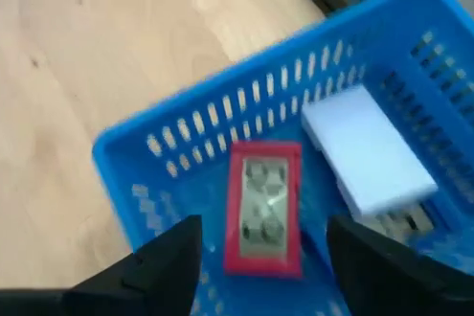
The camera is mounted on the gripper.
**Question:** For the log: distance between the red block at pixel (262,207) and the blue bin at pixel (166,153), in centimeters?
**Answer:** 4.8

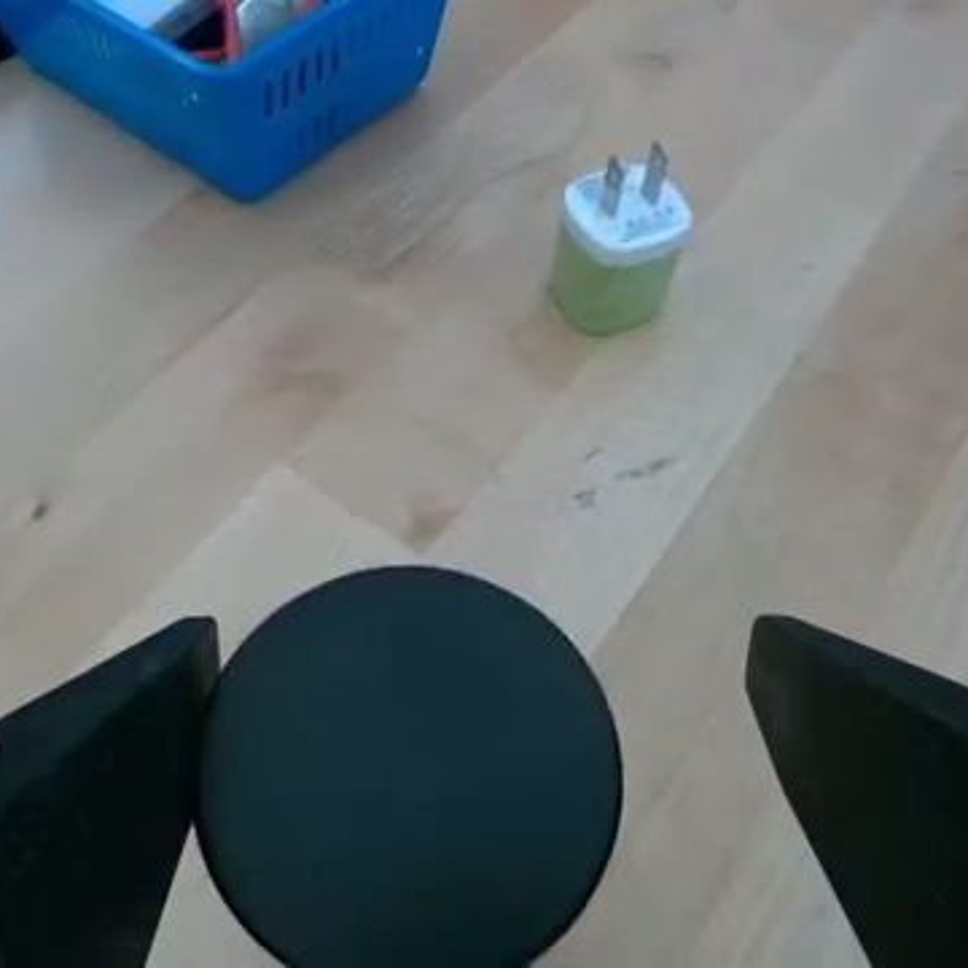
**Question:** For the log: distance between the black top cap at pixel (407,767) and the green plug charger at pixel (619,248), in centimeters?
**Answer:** 17.2

